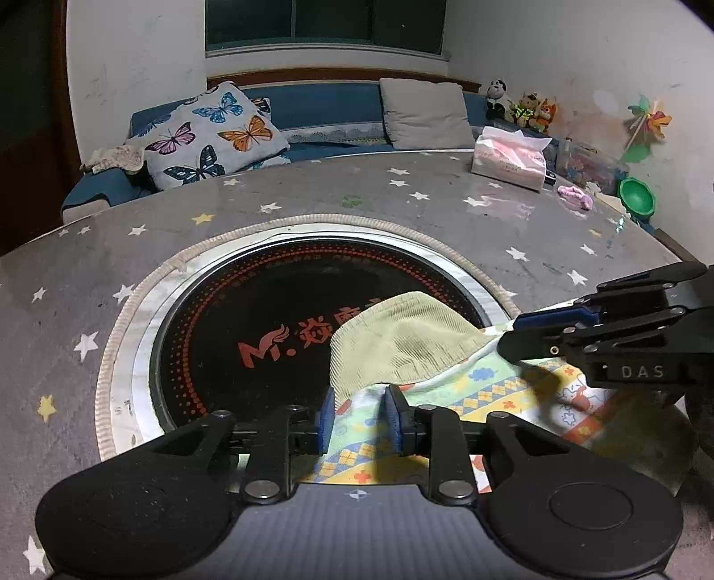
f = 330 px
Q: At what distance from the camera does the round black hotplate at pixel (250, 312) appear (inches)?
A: 8.9 inches.
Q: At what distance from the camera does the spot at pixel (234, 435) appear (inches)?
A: 3.3 inches.
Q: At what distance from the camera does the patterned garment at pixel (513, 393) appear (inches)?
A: 6.6 inches.
